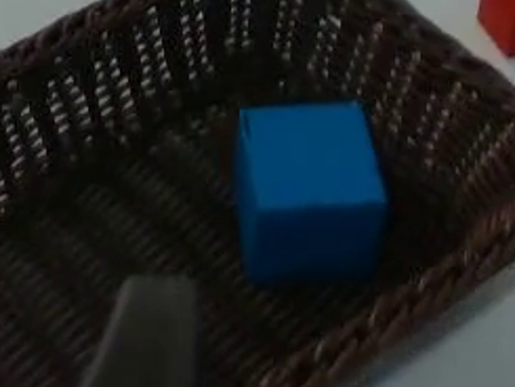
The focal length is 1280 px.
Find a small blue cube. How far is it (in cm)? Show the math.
Position in the image: (310, 175)
Endpoints: (306, 106), (315, 278)
Size in the image = sqrt((315 - 306)**2 + (278 - 106)**2) = 172 px
Real size ~ 6.8 cm
Depth = focal length * real size / size in the image = 1280 * 6.8 / 172 = 50.6 cm
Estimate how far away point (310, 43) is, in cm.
58.5
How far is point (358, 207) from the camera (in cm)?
48.0
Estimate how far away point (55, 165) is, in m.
0.549
